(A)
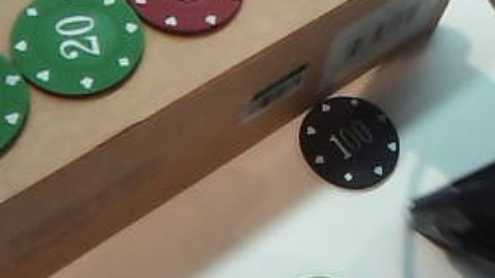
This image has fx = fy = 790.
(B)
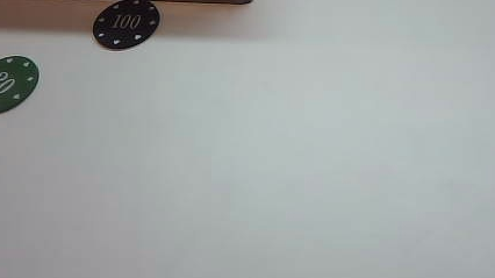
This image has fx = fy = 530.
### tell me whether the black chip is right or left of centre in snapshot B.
left

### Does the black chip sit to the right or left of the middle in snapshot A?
right

